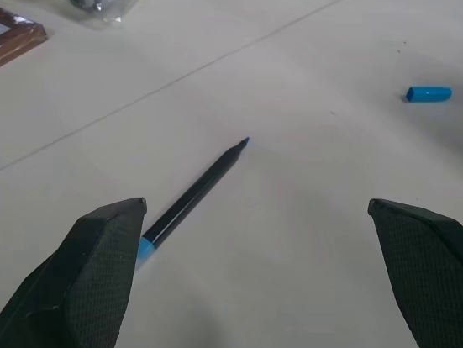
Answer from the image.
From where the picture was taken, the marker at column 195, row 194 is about 204 mm away.
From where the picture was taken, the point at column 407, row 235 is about 82 mm away.
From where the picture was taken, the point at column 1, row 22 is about 336 mm away.
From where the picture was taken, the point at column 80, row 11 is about 368 mm away.
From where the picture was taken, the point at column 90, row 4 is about 349 mm away.
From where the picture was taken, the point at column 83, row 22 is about 353 mm away.
